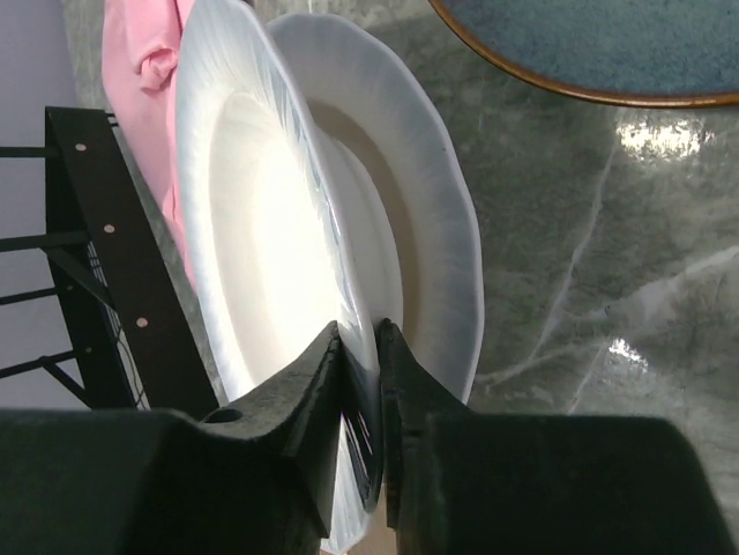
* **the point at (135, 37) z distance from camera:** 33 centimeters
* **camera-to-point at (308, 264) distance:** 21 centimeters
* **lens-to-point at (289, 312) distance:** 24 centimeters
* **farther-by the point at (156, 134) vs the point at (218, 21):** 23 centimeters
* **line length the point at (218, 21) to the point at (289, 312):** 13 centimeters
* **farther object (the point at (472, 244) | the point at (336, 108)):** The point at (336, 108)
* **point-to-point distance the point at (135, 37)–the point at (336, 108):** 26 centimeters
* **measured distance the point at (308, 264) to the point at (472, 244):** 10 centimeters
